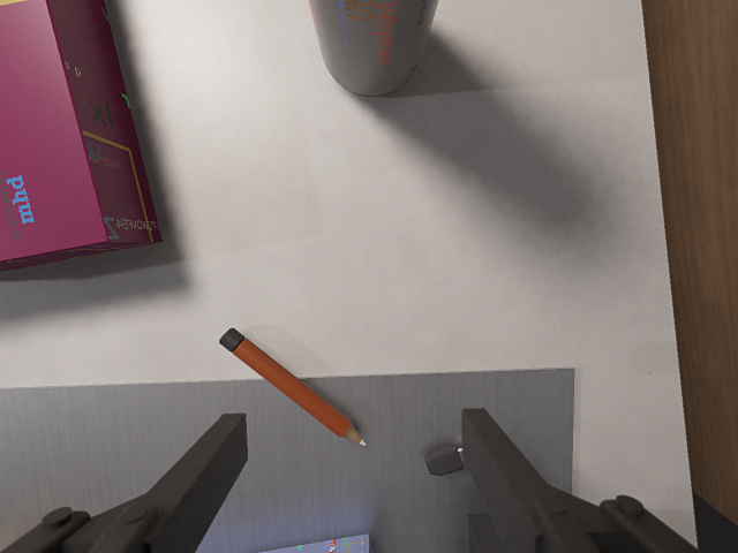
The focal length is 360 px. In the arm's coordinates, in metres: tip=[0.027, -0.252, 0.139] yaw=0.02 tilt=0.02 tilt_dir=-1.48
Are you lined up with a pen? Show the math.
Pen: at (290, 385)
Spot straight below the gripper: (359, 356)
Error right in the picture ≈ -0.037 m
Error up in the picture ≈ -0.011 m
Picture right, in the arm's axes = (cos(yaw), sin(yaw)) = (cos(0.02), sin(0.02)) = (1.000, 0.020)
Picture up, in the arm's axes = (-sin(yaw), cos(yaw)) = (-0.020, 1.000)
Move = error right × picture right + error up × picture up = -0.037 × (1.000, 0.020) + (-0.011) × (-0.020, 1.000) = (-0.037, -0.012) m
Target = tip + move = (0.027, -0.252) + (-0.037, -0.012) = (-0.010, -0.264) m
Distance to move = √((-0.037)² + (-0.012)²) = 0.039 m
Lined up (within 0.02 m)? 0.039 ≥ 0.02, so no
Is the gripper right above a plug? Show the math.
Plug: at (444, 460)
Spot straight below the gripper: (359, 356)
Error right in the picture ≈ 0.046 m
Error up in the picture ≈ -0.058 m
Picture right, in the arm's axes = (cos(yaw), sin(yaw)) = (cos(0.02), sin(0.02)) = (1.000, 0.020)
Picture up, in the arm's axes = (-sin(yaw), cos(yaw)) = (-0.020, 1.000)
Move = error right × picture right + error up × picture up = 0.046 × (1.000, 0.020) + (-0.058) × (-0.020, 1.000) = (0.047, -0.057) m
Target = tip + move = (0.027, -0.252) + (0.047, -0.057) = (0.074, -0.309) m
Distance to move = √(0.047² + (-0.057)²) = 0.074 m
Lined up (within 0.02 m)? 0.074 ≥ 0.02, so no
